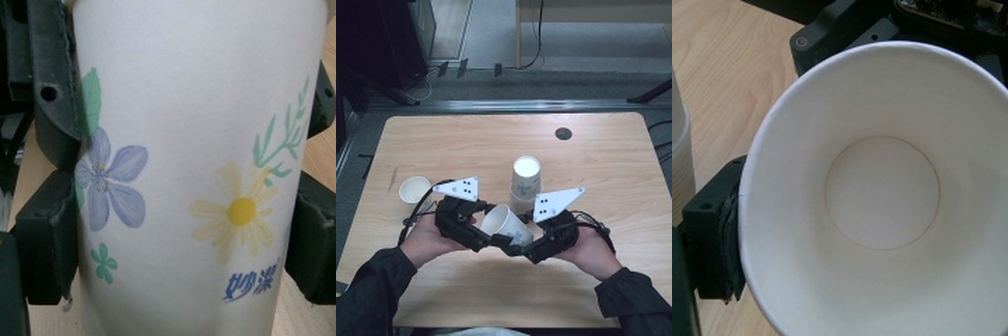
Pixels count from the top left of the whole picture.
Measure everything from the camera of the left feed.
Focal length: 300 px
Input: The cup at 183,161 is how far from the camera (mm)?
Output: 57 mm
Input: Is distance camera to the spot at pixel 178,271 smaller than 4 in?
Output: Yes
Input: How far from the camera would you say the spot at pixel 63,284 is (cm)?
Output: 6.9 cm
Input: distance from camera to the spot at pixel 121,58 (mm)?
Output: 55 mm
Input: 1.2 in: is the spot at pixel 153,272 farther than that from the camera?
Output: Yes
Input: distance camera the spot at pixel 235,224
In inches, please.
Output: 2.4 in
